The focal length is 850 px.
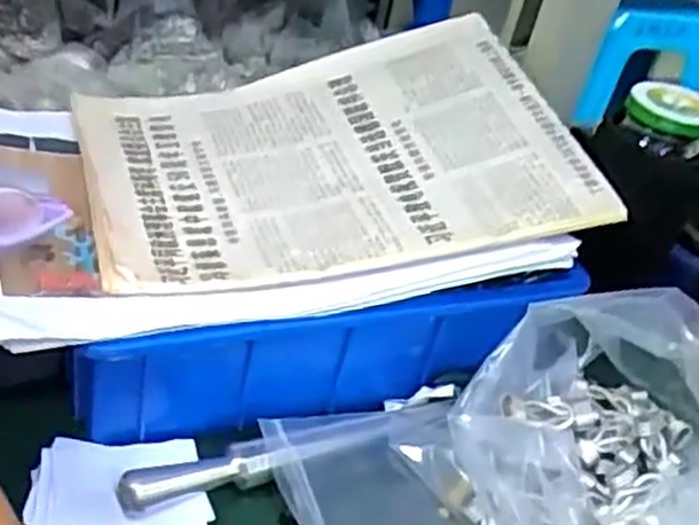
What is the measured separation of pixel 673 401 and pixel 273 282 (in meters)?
0.22

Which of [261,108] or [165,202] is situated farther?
[261,108]

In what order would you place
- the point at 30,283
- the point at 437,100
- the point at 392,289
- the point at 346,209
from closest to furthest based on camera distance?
the point at 30,283, the point at 392,289, the point at 346,209, the point at 437,100

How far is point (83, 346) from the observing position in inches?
14.64

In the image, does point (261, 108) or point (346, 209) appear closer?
point (346, 209)

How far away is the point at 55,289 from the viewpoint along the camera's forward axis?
393 mm

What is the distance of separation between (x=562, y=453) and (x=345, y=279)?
0.442 feet

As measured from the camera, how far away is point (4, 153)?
481mm

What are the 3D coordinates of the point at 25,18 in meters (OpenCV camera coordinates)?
(-0.931, -0.697, 2.426)

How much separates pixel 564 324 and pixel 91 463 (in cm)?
25.3

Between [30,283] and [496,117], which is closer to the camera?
[30,283]

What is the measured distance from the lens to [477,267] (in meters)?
0.45

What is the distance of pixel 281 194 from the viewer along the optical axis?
0.48 m

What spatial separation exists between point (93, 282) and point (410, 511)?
0.20m

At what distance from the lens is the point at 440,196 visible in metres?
0.48

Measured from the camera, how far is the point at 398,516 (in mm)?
442

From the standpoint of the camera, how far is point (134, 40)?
7.810 ft

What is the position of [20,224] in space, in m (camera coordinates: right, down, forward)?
(-0.170, -0.020, 0.427)

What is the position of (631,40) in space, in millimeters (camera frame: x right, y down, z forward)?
(586, -461, 1953)

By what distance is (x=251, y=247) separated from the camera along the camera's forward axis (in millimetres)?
448

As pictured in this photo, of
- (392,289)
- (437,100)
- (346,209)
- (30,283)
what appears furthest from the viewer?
(437,100)

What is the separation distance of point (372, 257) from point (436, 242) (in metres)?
0.04

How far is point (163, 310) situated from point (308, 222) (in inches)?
4.10
